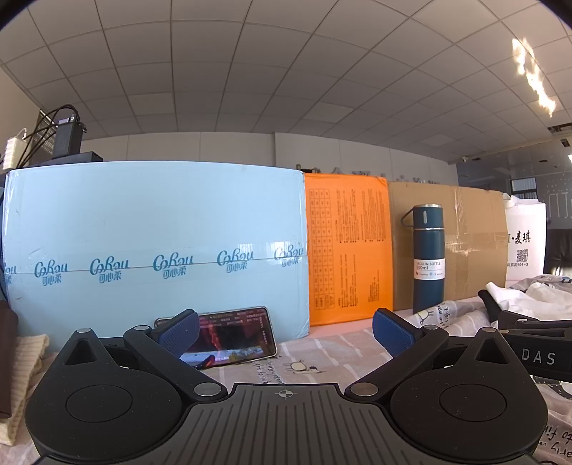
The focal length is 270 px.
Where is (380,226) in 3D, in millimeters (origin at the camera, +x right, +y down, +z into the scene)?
(188, -39, 516)

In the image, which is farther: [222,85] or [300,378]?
[222,85]

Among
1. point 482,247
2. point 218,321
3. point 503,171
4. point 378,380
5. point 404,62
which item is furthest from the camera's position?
point 503,171

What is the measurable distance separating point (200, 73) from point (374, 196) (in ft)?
8.889

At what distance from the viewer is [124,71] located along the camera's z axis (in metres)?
1.911

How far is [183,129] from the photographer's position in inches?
144.80

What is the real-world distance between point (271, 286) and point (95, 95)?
339.3 cm

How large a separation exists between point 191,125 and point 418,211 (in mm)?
3950

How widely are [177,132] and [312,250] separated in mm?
4114

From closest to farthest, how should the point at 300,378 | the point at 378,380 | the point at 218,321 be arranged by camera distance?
the point at 378,380
the point at 300,378
the point at 218,321

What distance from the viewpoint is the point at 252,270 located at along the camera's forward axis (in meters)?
0.383

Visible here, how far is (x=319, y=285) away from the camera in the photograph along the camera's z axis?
494 millimetres

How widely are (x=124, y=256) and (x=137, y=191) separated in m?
0.085

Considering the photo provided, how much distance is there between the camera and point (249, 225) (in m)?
0.382

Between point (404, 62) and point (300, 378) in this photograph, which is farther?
point (404, 62)

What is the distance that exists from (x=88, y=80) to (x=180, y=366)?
3283 mm

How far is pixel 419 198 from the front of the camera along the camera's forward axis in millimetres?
536

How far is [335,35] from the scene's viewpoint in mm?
1802

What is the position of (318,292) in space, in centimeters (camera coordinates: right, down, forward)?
(5.9, 8.6, 49.4)

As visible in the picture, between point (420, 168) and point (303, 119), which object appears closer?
point (303, 119)

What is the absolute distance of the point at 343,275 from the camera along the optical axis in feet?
1.650

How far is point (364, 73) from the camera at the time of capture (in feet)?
7.886

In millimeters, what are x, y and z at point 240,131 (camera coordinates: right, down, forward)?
(-760, -1859, 3996)
